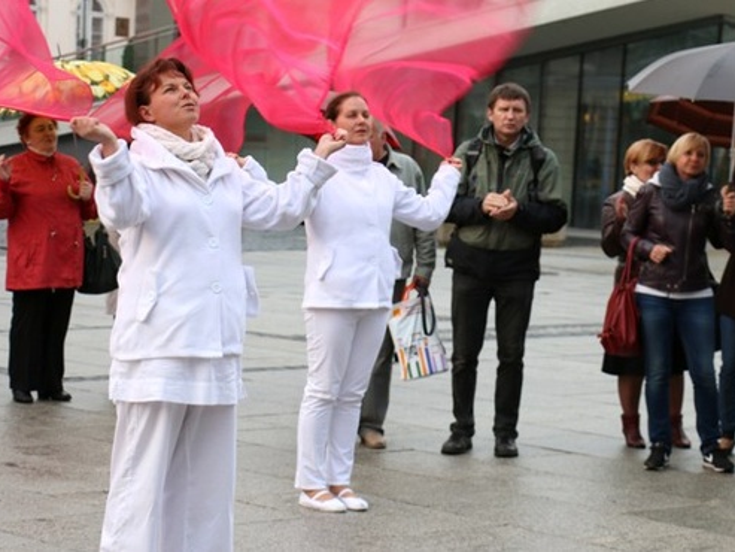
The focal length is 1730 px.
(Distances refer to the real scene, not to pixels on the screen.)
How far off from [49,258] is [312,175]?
5204mm

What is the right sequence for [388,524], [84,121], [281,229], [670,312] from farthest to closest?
[670,312]
[388,524]
[281,229]
[84,121]

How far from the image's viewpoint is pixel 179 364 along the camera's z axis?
596 centimetres

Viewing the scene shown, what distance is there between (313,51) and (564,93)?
108ft

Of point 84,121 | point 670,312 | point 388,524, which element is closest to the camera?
point 84,121

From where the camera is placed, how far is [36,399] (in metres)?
11.6

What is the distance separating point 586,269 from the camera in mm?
28611

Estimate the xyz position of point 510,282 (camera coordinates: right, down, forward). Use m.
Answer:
(0.83, 0.04, 10.02)

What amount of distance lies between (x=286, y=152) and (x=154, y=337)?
54.1ft

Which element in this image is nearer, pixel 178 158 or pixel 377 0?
pixel 178 158

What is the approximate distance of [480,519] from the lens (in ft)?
26.5

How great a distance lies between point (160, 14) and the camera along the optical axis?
94.5 feet

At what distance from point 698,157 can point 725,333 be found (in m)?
1.12

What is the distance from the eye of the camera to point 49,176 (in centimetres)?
1154

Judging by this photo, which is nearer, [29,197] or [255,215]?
[255,215]

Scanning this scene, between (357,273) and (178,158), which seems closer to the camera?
(178,158)

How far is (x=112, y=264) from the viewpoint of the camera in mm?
11900

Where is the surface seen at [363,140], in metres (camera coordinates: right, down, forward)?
(-0.02, -0.65, 8.33)

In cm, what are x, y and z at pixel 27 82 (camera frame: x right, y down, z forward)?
(-131, -74, 664)

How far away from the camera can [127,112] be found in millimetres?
6235

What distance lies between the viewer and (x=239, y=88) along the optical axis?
7.29 metres

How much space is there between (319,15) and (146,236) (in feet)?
5.86

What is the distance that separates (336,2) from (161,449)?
2346 millimetres
